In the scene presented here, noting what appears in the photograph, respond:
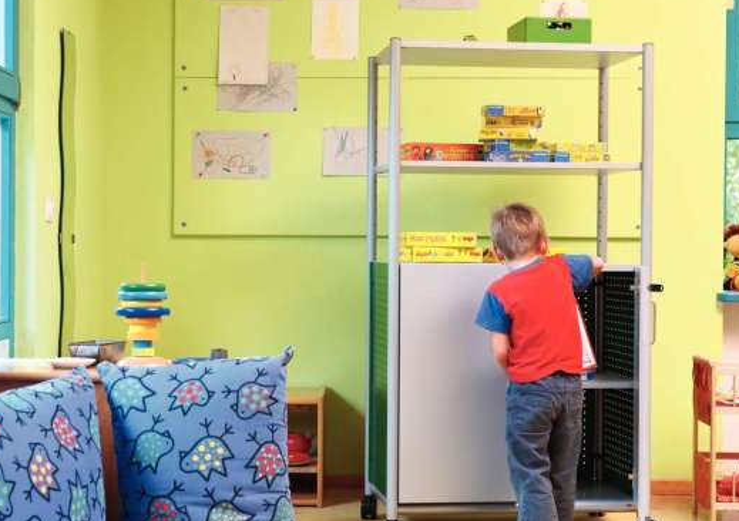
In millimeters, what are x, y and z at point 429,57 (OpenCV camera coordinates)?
(207, -703, 3999)

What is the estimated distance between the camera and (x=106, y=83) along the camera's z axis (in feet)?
14.7

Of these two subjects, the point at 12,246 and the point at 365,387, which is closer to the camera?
the point at 12,246

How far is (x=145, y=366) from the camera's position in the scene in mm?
2127

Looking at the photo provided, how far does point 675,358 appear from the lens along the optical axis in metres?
4.54

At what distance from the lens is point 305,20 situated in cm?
449

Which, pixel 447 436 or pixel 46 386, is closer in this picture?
pixel 46 386

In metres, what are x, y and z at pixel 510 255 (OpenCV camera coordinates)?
(0.43, -0.02, 3.51)

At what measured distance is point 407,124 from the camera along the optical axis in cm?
450

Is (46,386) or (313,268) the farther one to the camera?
(313,268)

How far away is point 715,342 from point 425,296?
1428 millimetres

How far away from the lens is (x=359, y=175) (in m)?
4.52

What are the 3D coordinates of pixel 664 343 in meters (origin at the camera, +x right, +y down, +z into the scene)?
(1.15, 0.33, 4.53)

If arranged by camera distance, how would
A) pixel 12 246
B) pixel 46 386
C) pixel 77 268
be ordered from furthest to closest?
pixel 77 268
pixel 12 246
pixel 46 386

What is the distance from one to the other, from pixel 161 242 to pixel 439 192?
1104mm

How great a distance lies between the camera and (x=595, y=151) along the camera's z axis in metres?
3.87

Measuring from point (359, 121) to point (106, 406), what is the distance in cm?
251

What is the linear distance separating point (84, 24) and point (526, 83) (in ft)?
5.53

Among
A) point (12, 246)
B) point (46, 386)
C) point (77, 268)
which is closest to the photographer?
point (46, 386)

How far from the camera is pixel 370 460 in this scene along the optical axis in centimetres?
407

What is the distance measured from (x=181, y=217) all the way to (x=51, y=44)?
39.4 inches

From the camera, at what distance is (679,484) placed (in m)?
4.54

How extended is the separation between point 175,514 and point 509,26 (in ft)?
9.92
